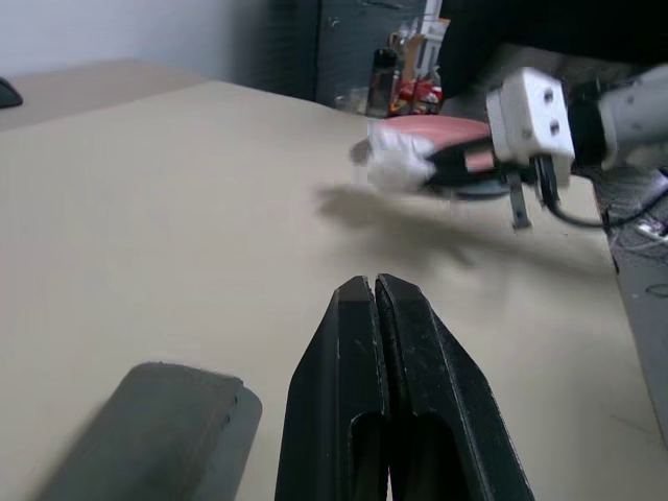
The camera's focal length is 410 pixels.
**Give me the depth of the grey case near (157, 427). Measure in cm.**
The grey case near (157, 427) appears at a camera distance of 15.1 centimetres.

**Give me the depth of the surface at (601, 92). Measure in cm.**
The surface at (601, 92) appears at a camera distance of 26.9 centimetres.

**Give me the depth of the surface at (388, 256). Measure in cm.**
The surface at (388, 256) appears at a camera distance of 31.0 centimetres.

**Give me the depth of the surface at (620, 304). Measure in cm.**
The surface at (620, 304) appears at a camera distance of 29.6 centimetres.

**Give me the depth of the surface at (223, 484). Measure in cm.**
The surface at (223, 484) appears at a camera distance of 14.7 centimetres.

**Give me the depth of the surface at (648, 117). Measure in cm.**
The surface at (648, 117) appears at a camera distance of 25.1 centimetres.

